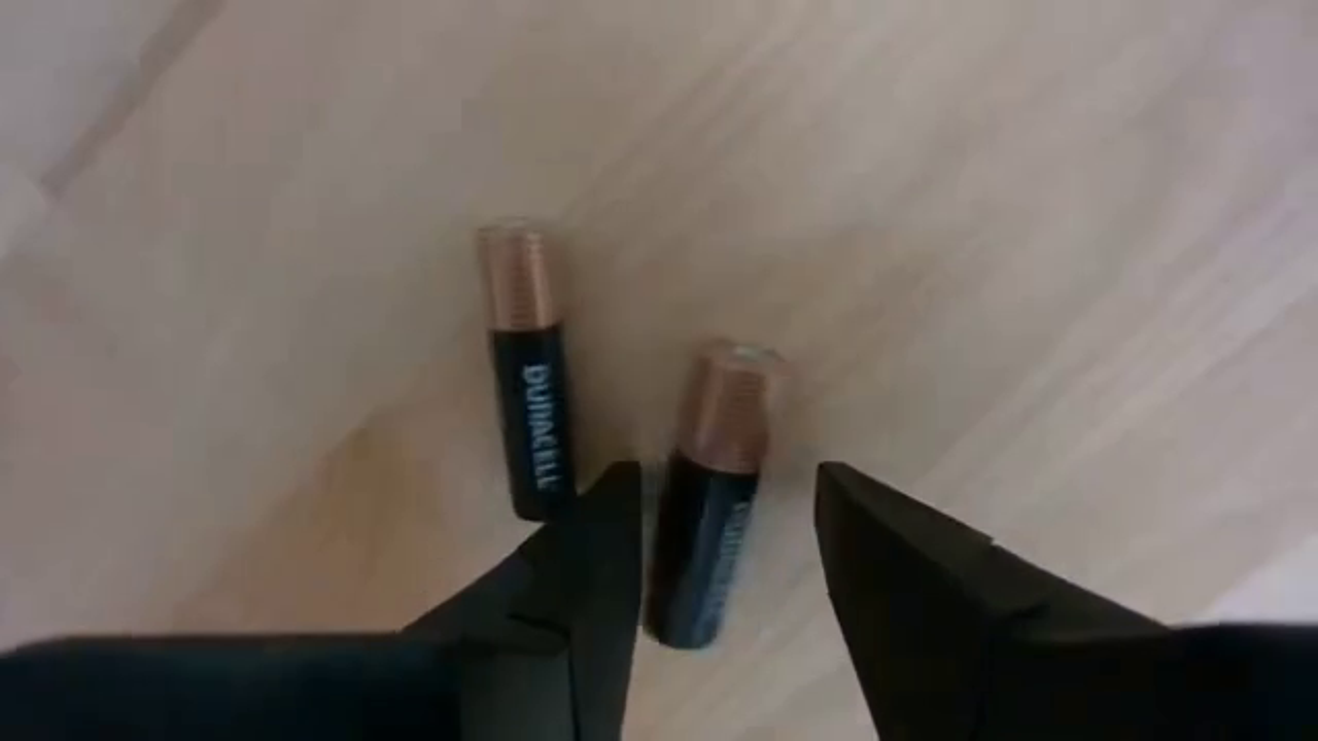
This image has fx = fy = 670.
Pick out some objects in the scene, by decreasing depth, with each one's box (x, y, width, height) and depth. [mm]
1. black and copper battery: [645, 340, 142, 308]; 98 mm
2. black and copper battery: [476, 220, 101, 301]; 89 mm

